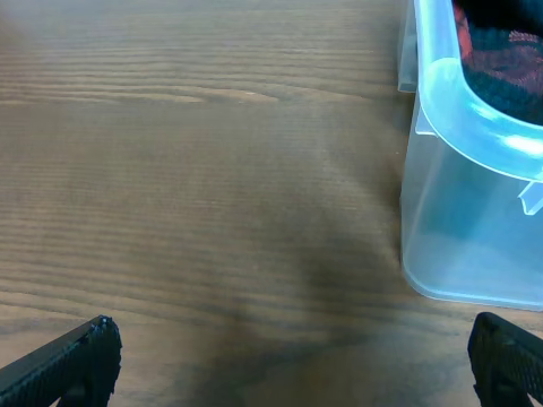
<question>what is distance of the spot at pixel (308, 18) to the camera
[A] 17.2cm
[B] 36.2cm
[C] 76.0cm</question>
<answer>B</answer>
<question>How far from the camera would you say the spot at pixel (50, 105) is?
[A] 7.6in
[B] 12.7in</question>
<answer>B</answer>
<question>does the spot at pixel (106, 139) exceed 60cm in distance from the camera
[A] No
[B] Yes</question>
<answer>A</answer>
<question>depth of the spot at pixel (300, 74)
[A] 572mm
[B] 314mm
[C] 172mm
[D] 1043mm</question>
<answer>B</answer>
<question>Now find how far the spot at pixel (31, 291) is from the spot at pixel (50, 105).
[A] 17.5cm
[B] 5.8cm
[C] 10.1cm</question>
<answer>A</answer>
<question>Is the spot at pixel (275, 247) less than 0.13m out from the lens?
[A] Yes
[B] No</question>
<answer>B</answer>
